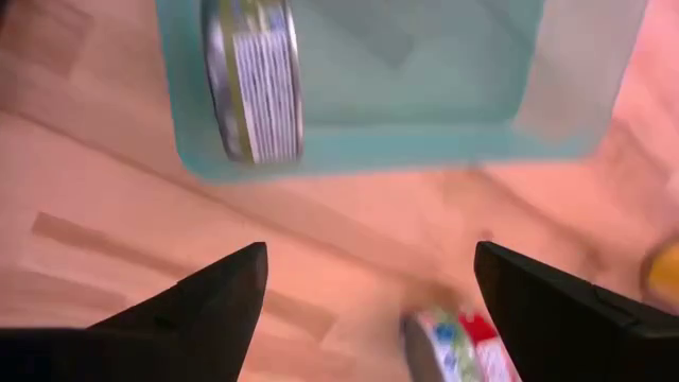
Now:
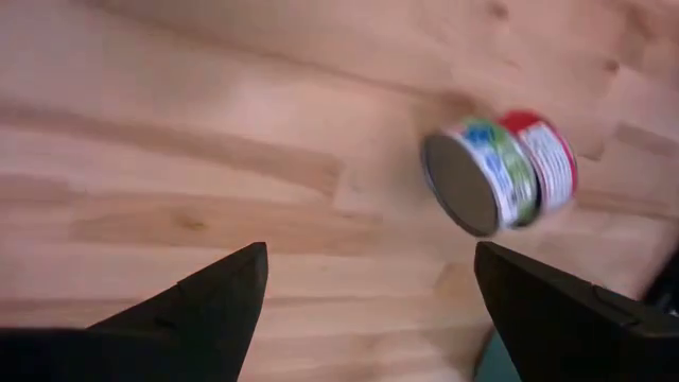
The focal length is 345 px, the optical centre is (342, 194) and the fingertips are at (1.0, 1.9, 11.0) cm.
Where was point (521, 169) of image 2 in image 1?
[471, 373]
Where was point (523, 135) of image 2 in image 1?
[480, 345]
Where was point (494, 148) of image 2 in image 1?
[454, 349]
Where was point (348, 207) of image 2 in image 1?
[331, 349]
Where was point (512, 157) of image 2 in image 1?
[466, 362]
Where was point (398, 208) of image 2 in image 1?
[371, 356]
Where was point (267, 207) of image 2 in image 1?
[267, 338]
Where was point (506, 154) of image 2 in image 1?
[461, 358]
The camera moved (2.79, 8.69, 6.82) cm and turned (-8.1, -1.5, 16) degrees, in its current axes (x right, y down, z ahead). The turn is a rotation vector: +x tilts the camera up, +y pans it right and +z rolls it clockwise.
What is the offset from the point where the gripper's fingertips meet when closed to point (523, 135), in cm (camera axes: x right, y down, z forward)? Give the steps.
Same point in image 1: (480, 345)
Lens distortion: small
Corrected for the turn = (480, 345) rotated by (8.1, 1.5, -16) degrees = (513, 249)
Disparity in y = 249 - 135 = 114 px
Pixels from centre = 249 - 194 = 55 px
Depth = (focal length × move down - pixels from centre × move ahead) / disparity = (345 × 8.69 - 55 × 6.82) / 114 = (2998.05 - 375.1) / 114 = 2622.95 / 114 = 23.0 cm
Right of the camera = (x - centre x) × depth / focal length = (523 - 342) × 23.0 / 345 = 12.1 cm
Down from the camera = (y - centre y) × depth / focal length = (135 - 194) × 23.0 / 345 = -3.9 cm
From the fingertips = (right, down, depth) - fingertips = (12.1, -3.9, 23.0) - (1.0, 1.9, 11.0) = (11.1, -5.8, 12.0) cm
Between the fingers? no
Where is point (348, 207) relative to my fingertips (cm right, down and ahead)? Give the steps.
Same point in image 1: (331, 349)
Lens distortion: small
Corrected for the turn = (331, 349) rotated by (8.1, 1.5, -16) degrees = (375, 290)
Disparity in y = 290 - 207 = 83 px
Pixels from centre = 290 - 194 = 96 px
Depth = (focal length × move down - pixels from centre × move ahead) / disparity = (345 × 8.69 - 96 × 6.82) / 83 = (2998.05 - 654.72) / 83 = 2343.33 / 83 = 28.2 cm
Right of the camera = (x - centre x) × depth / focal length = (348 - 342) × 28.2 / 345 = 0.5 cm
Down from the camera = (y - centre y) × depth / focal length = (207 - 194) × 28.2 / 345 = 1.1 cm
From the fingertips = (right, down, depth) - fingertips = (0.5, 1.1, 28.2) - (1.0, 1.9, 11.0) = (-0.5, -0.8, 17.2) cm
Between the fingers? no
